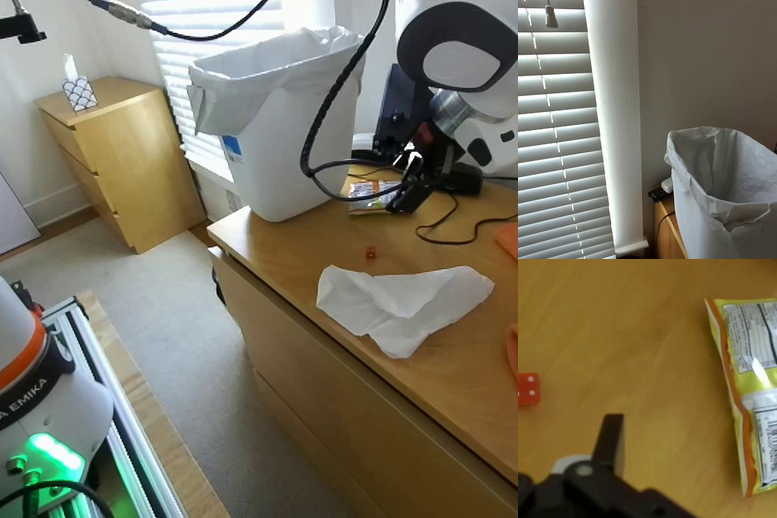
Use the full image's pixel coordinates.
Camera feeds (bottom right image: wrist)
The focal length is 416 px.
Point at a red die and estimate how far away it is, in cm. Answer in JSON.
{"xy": [522, 389], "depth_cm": 20.4}
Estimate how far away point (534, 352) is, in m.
0.22
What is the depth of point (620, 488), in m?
0.10
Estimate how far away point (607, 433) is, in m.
0.14
